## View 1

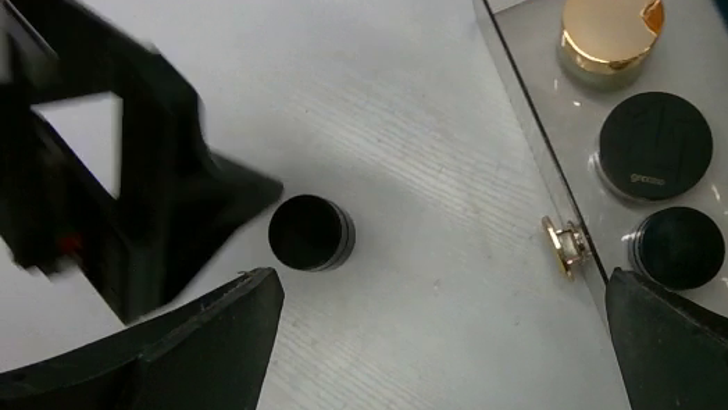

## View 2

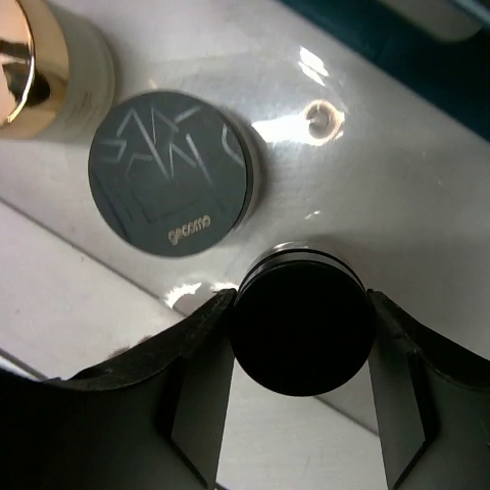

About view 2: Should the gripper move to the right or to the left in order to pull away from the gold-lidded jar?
right
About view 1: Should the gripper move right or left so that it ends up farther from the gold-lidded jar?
left
